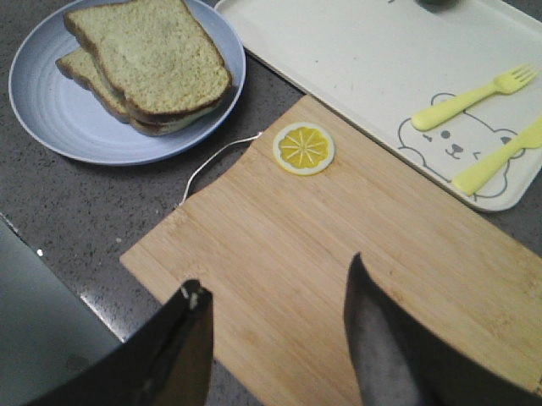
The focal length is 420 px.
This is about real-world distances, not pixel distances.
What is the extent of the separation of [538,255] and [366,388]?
1.159ft

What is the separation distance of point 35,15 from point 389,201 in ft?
1.46

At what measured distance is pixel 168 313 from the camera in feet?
0.30

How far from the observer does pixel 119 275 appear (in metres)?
0.35

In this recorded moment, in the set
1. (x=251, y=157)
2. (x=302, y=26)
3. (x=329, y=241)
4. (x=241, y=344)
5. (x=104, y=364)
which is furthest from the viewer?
(x=302, y=26)

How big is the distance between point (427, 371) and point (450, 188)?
345 millimetres

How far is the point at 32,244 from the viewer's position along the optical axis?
1.180 feet

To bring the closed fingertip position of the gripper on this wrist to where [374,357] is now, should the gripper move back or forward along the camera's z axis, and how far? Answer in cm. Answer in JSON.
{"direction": "back", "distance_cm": 3.1}

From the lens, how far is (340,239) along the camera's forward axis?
354 mm

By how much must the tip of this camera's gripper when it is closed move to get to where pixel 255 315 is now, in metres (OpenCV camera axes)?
(-0.013, 0.063, 0.206)

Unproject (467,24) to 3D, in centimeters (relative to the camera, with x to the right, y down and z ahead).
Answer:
(23.4, -19.9, 49.6)

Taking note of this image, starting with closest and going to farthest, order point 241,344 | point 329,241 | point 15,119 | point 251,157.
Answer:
point 241,344, point 329,241, point 251,157, point 15,119

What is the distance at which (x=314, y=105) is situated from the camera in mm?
416

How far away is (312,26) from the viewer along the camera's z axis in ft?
1.59

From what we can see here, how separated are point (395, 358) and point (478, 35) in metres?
0.52

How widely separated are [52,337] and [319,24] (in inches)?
40.95

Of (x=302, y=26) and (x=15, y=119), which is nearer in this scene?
(x=15, y=119)

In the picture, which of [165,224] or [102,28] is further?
[102,28]

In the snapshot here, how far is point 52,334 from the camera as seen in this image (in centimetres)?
109.8

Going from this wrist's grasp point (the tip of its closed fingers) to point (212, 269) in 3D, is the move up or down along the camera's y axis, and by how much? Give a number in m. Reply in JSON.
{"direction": "down", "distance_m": 0.030}

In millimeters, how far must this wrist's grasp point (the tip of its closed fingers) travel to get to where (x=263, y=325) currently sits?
215

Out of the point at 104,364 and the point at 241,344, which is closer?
the point at 104,364

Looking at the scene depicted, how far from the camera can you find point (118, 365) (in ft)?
0.24

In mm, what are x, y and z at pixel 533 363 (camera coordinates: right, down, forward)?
(199, 128, 315)

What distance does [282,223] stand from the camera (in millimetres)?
358

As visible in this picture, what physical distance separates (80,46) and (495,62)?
0.45 metres

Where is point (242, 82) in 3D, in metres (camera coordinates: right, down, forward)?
(-0.025, -0.108, 0.406)
